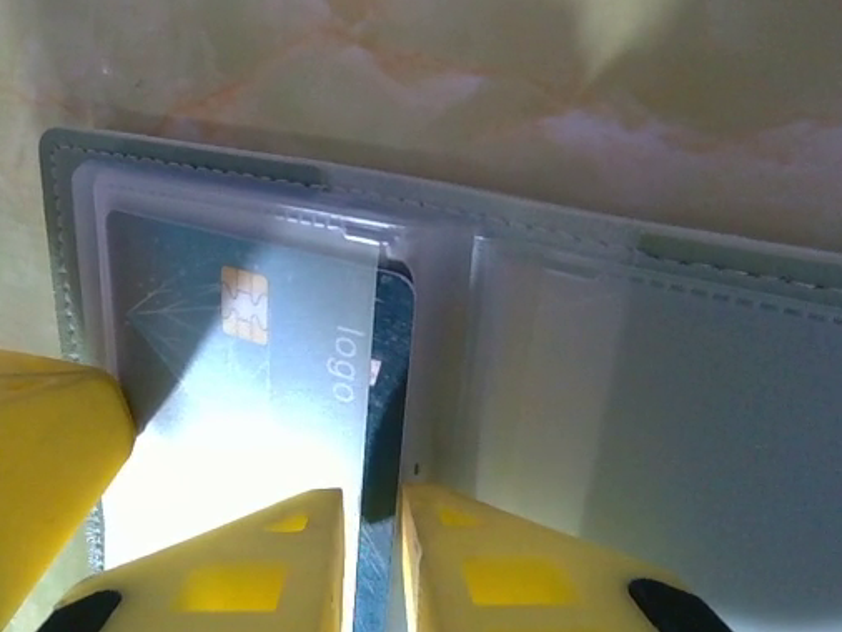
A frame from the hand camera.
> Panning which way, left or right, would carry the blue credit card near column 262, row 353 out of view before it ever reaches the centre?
right
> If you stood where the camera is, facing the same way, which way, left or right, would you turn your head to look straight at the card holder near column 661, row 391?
right
